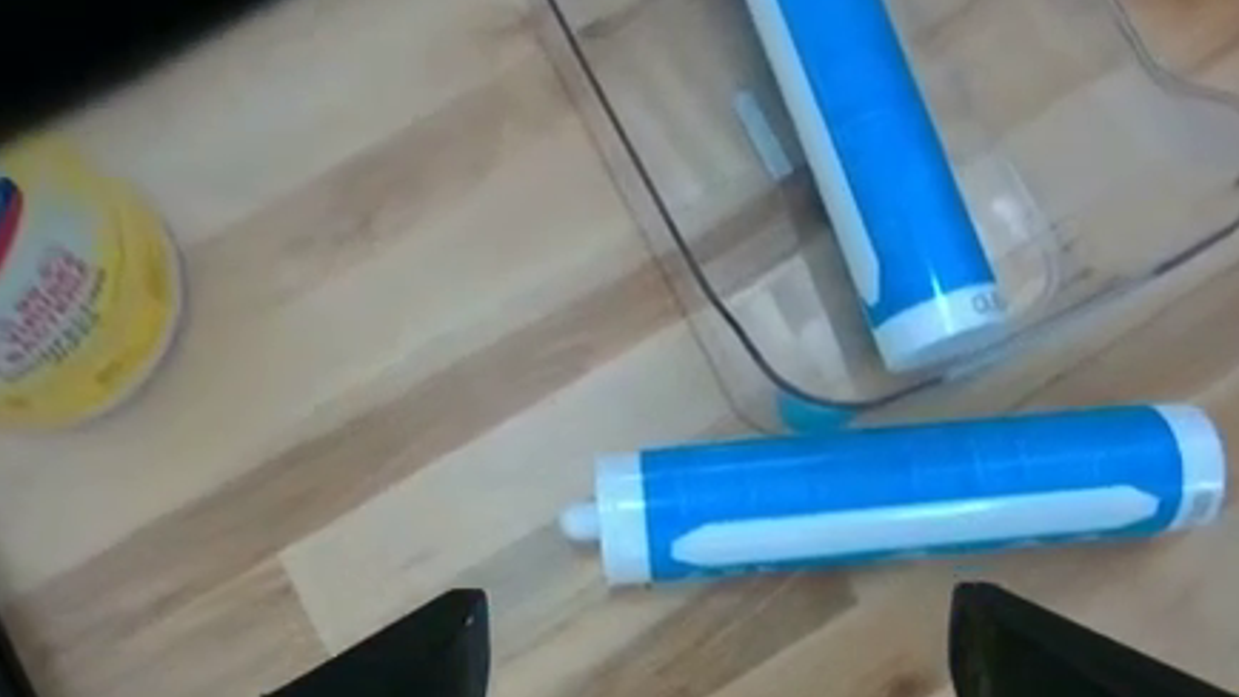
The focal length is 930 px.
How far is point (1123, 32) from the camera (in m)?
0.395
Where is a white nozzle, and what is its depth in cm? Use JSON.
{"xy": [580, 521], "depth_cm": 34.7}
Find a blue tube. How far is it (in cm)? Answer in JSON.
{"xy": [892, 192], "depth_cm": 33.5}
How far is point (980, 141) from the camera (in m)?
0.387
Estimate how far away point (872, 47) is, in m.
0.343
